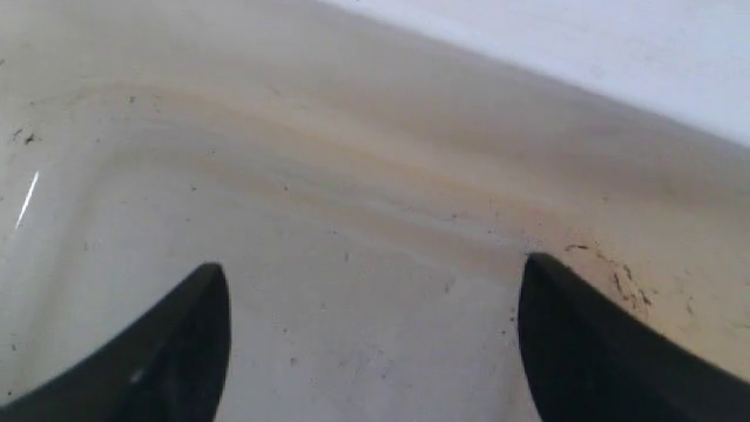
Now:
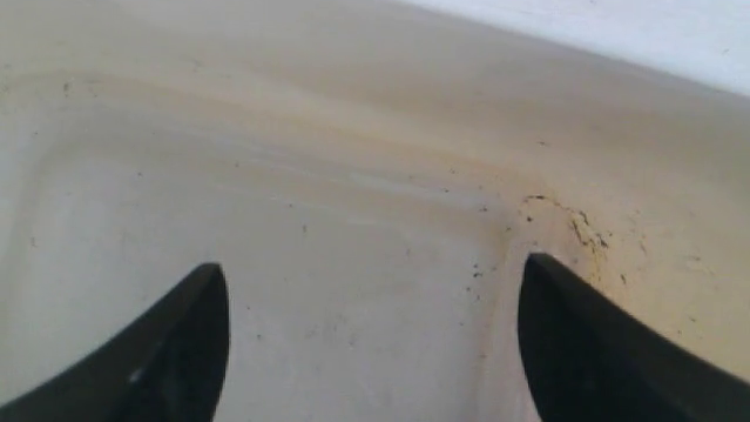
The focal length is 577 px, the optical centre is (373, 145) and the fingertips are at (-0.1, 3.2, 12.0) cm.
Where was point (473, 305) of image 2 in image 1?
[507, 349]
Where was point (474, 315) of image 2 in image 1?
[507, 359]
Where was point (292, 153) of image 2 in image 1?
[341, 182]
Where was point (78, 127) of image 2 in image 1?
[139, 139]
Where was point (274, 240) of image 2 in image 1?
[313, 265]
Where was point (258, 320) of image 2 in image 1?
[293, 343]
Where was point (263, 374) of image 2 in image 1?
[293, 398]
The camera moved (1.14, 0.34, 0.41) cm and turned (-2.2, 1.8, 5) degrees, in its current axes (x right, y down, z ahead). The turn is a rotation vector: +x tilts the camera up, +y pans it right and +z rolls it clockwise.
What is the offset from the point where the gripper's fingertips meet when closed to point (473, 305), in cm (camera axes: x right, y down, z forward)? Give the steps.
Same point in image 1: (507, 349)
Lens distortion: small
Without the rotation = (507, 349) rotated by (2.2, -1.8, -5) degrees = (502, 312)
Disparity in x = 502 − 473 = 29 px
Pixels from centre = 502 − 373 = 129 px
Depth = (focal length × move right − pixels from centre × move ahead) / disparity = (577 × 1.14 − 129 × 0.41) / 29 = (657.78 − 52.89) / 29 = 604.89 / 29 = 20.9 cm
Right of the camera = (x − centre x) × depth / focal length = (473 − 373) × 20.9 / 577 = 3.6 cm
Down from the camera = (y − centre y) × depth / focal length = (305 − 145) × 20.9 / 577 = 5.8 cm
Offset = (right, down, depth) − fingertips = (3.6, 5.8, 20.9) − (-0.1, 3.2, 12.0) = (3.7, 2.6, 8.9) cm
Would closing now pinch that exact spot? no
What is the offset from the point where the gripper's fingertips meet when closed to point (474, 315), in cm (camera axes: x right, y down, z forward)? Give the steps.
Same point in image 1: (507, 359)
Lens distortion: small
Without the rotation = (507, 359) rotated by (2.2, -1.8, -5) degrees = (503, 321)
Disparity in x = 503 − 474 = 29 px
Pixels from centre = 503 − 373 = 130 px
Depth = (focal length × move right − pixels from centre × move ahead) / disparity = (577 × 1.14 − 130 × 0.41) / 29 = (657.78 − 53.3) / 29 = 604.48 / 29 = 20.8 cm
Right of the camera = (x − centre x) × depth / focal length = (474 − 373) × 20.8 / 577 = 3.6 cm
Down from the camera = (y − centre y) × depth / focal length = (315 − 145) × 20.8 / 577 = 6.1 cm
Offset = (right, down, depth) − fingertips = (3.6, 6.1, 20.8) − (-0.1, 3.2, 12.0) = (3.7, 2.9, 8.8) cm
Would closing now pinch that exact spot? no
